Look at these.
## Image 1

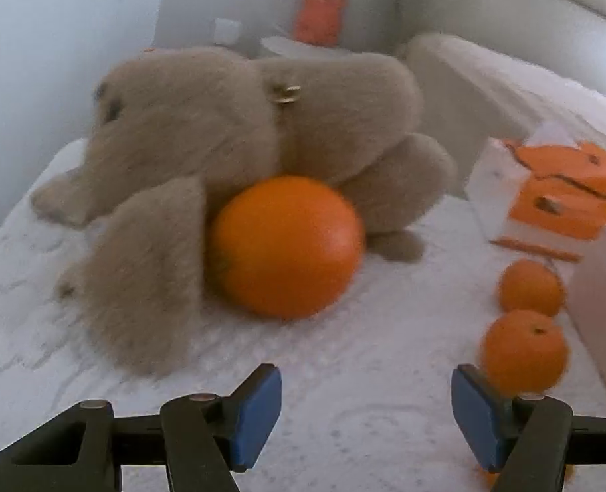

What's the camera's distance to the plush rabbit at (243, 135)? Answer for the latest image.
The plush rabbit at (243, 135) sits about 23.8 centimeters away.
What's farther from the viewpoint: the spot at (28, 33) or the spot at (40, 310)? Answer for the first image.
The spot at (28, 33) is deeper.
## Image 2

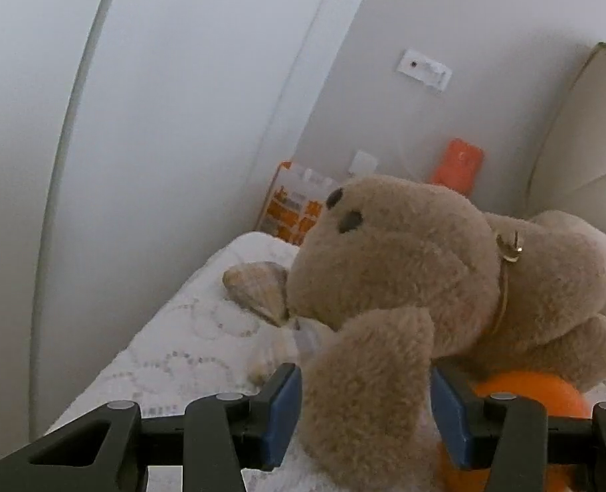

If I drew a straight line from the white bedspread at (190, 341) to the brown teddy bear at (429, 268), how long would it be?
Straight line: 12.2 centimeters.
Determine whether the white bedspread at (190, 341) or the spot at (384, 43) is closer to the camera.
Pretty sure it's the white bedspread at (190, 341).
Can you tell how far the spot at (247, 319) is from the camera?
27.2 centimeters, roughly.
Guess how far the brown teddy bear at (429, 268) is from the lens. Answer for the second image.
23.5 centimeters, roughly.
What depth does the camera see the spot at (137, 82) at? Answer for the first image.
Maybe 23.0 centimeters.
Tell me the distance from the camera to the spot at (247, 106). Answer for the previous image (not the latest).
I'd say 23.8 centimeters.
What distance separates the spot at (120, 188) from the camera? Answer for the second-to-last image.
I'd say 23.2 centimeters.
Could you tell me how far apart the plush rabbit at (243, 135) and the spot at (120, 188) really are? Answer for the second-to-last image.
Looks like 6.6 centimeters.
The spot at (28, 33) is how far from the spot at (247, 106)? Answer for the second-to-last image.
Around 60.8 centimeters.
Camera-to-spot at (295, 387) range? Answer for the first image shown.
Roughly 21.7 centimeters from the viewpoint.
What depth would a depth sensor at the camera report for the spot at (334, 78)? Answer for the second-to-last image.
About 25.7 centimeters from the camera.
